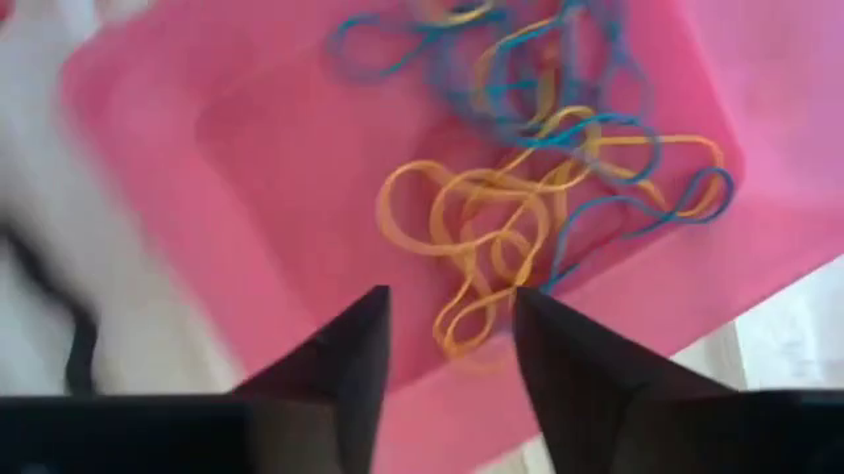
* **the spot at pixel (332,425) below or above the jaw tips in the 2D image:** below
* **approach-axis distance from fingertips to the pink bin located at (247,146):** 103 mm
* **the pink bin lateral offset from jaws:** left: 90 mm
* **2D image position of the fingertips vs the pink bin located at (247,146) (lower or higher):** lower
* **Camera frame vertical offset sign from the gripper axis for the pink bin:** up
